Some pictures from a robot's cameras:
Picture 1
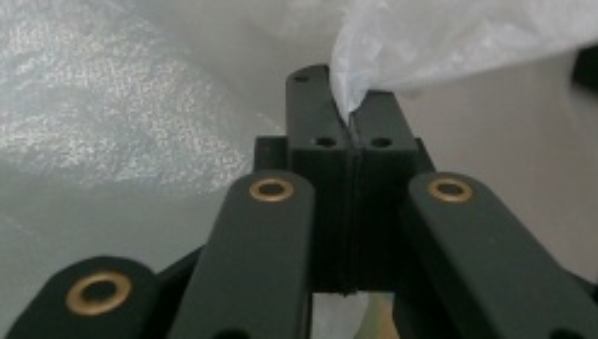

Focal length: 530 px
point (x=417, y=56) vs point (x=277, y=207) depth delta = 0.041 m.
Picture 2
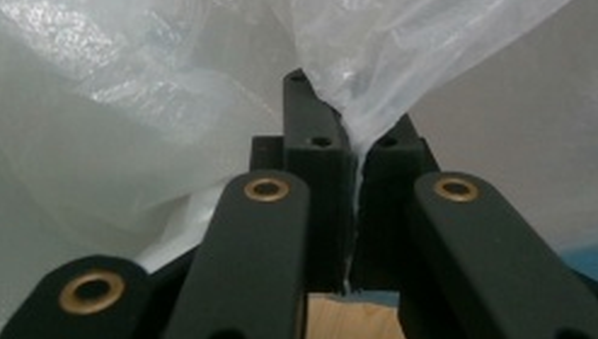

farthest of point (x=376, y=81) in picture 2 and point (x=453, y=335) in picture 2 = Point (x=376, y=81) in picture 2.
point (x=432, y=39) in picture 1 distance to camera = 0.116 m.
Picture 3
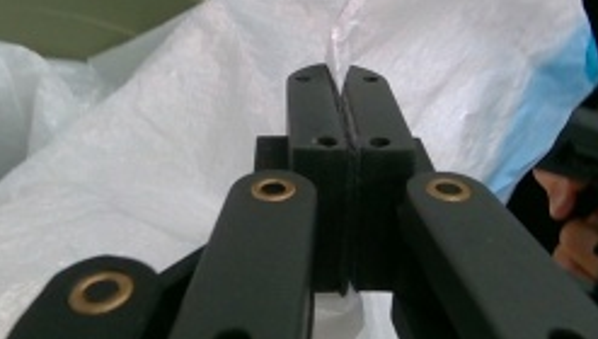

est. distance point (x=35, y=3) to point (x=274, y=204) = 0.193 m.
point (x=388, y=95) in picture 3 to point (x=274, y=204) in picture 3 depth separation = 0.030 m.
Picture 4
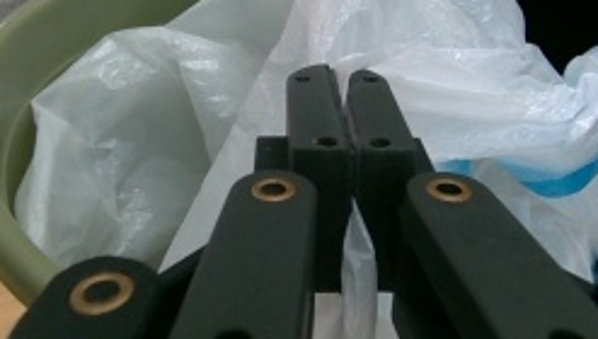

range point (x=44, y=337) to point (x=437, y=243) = 0.045 m.
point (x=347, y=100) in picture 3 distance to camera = 0.104 m.
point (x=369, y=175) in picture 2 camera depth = 0.087 m.
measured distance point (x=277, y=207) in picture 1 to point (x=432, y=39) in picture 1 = 0.063 m.
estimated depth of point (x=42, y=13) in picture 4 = 0.201 m.
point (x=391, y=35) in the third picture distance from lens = 0.133 m.
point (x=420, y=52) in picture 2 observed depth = 0.104 m.
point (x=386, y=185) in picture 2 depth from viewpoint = 0.087 m.
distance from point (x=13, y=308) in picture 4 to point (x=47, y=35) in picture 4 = 0.190 m.
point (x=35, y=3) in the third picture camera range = 0.216 m.
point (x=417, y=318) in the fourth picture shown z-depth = 0.078 m.
